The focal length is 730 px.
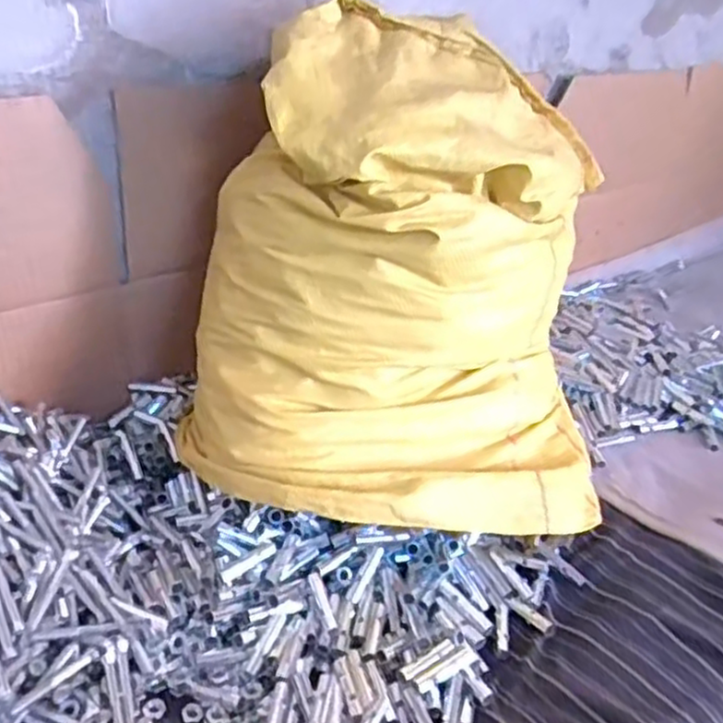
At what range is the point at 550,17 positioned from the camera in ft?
2.52

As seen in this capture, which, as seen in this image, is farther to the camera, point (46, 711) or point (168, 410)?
point (168, 410)

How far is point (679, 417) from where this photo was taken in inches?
30.63

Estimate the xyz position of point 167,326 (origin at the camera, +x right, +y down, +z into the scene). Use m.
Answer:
(-0.175, -0.031, 0.656)

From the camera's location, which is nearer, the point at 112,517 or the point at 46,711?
the point at 46,711

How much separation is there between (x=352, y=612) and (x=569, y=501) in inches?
7.96

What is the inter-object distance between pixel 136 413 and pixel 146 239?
153mm

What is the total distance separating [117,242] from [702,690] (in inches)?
21.25

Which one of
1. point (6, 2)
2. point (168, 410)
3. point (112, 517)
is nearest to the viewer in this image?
point (6, 2)

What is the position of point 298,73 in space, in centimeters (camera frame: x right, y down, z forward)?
(-4.1, -18.8, 47.6)

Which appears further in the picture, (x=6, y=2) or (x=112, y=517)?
(x=112, y=517)

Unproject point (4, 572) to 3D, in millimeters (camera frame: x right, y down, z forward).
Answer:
(-224, 132, 456)

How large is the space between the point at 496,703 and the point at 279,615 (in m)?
0.15

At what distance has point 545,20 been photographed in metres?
0.77

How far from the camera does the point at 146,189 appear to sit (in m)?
0.59

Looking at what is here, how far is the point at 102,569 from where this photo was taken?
0.49m

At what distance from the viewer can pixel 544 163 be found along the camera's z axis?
0.50 metres

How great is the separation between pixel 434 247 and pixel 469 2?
1.149 feet

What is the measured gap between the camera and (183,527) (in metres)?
0.55

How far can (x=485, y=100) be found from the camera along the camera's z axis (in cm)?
50.3

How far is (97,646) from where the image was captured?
44.8cm

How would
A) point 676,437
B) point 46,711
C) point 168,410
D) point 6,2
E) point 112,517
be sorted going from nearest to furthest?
point 46,711 → point 6,2 → point 112,517 → point 168,410 → point 676,437

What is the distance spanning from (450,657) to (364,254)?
26.7 centimetres
